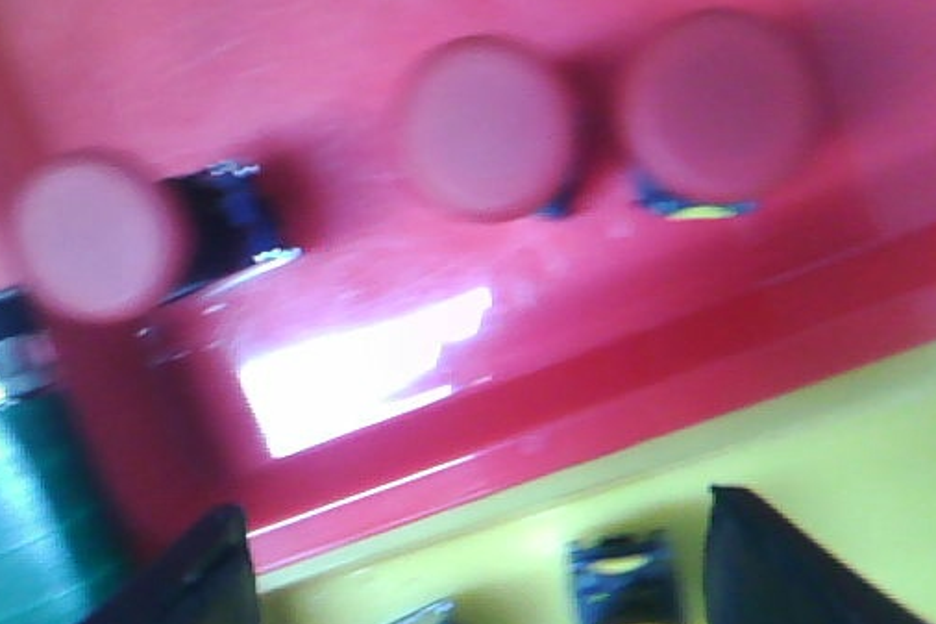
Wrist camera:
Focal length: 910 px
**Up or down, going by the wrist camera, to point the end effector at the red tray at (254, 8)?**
up

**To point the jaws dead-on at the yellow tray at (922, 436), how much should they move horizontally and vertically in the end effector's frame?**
122 millimeters right and 49 millimeters down

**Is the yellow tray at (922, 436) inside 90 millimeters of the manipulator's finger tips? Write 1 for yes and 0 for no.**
0

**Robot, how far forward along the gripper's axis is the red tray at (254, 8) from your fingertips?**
approx. 183 millimeters

